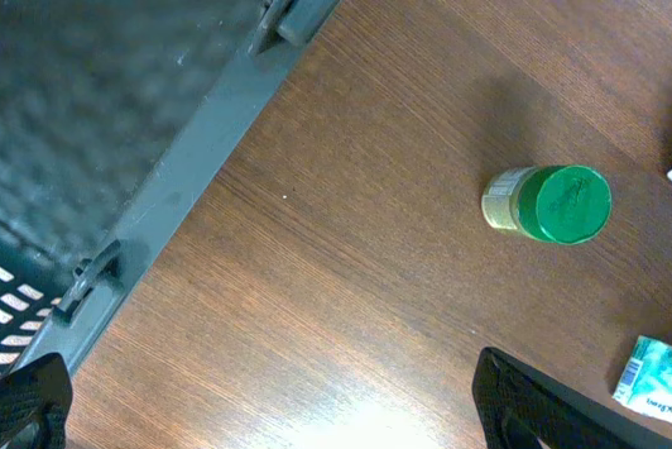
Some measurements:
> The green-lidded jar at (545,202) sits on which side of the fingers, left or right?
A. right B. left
A. right
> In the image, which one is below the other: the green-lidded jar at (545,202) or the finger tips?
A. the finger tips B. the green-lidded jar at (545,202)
A. the finger tips
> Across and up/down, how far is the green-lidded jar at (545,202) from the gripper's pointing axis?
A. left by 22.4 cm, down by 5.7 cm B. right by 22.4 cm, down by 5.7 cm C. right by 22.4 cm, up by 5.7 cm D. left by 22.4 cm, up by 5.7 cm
B. right by 22.4 cm, down by 5.7 cm
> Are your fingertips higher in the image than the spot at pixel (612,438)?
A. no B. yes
B. yes
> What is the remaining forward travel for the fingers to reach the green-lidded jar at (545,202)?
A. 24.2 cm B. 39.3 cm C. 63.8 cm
A. 24.2 cm
